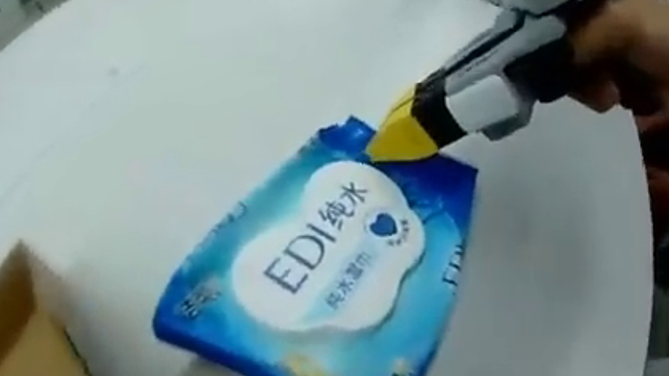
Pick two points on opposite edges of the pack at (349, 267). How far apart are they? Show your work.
True size: about 12.2 cm
Opposite edges: (224, 214), (450, 310)
Apparent size = sqrt((450 - 224)^2 + (310 - 214)^2) = 246 px
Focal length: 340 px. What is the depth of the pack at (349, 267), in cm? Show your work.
Distance = focal length * true size / apparent size = 340 * 12.2 / 246 = 16.9 cm
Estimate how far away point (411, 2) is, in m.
0.378
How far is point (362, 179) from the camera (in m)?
0.183
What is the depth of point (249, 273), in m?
0.152
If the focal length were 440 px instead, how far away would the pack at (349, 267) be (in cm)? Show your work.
Distance = focal length * true size / apparent size = 440 * 12.2 / 246 = 21.8 cm
